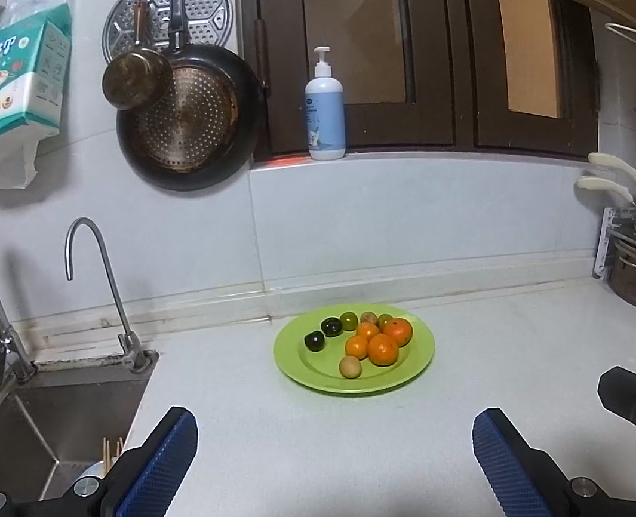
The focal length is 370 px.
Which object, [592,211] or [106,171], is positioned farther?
[592,211]

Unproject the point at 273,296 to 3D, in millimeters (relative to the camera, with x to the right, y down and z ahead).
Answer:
(-73, 62, 603)

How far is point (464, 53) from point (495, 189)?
0.877 feet

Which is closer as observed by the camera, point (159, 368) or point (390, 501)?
point (390, 501)

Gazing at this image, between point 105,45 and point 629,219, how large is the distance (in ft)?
3.418

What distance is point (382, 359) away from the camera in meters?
0.437

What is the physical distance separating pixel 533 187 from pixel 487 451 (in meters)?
0.648

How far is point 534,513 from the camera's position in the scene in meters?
0.058

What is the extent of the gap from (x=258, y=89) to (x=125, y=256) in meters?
0.344

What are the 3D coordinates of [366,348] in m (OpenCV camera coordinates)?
(0.062, 0.115, 0.459)

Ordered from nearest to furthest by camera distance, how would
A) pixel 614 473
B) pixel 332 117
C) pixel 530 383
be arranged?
pixel 614 473 → pixel 530 383 → pixel 332 117

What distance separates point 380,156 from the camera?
0.587 meters

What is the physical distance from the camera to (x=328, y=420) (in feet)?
1.223

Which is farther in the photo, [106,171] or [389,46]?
[389,46]

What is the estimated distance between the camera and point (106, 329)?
0.582 meters

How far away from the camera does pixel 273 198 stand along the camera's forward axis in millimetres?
564

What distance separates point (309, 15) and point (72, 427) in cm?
84.4

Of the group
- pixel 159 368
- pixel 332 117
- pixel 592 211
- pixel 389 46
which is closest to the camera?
pixel 159 368

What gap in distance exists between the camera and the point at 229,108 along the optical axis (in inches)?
18.45

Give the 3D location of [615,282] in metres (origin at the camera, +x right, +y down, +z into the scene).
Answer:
(0.617, 0.026, 0.580)

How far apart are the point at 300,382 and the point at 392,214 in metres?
0.317

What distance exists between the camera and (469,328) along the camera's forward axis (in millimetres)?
525

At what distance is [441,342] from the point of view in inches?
19.57
